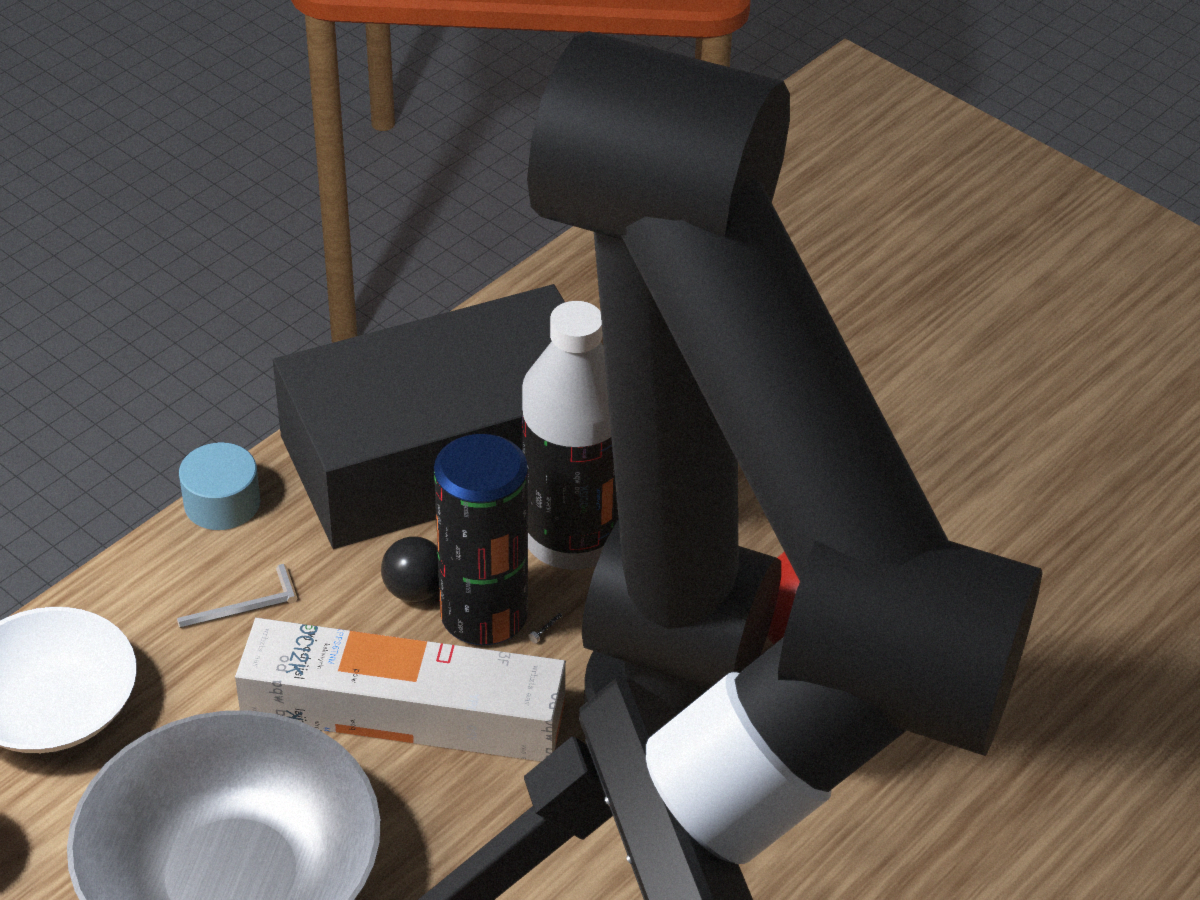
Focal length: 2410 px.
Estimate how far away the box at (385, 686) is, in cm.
138.2
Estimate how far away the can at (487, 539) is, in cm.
139.2
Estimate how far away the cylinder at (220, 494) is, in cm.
152.4
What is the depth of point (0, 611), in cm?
232.9
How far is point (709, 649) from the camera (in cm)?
129.4
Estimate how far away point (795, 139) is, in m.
1.787
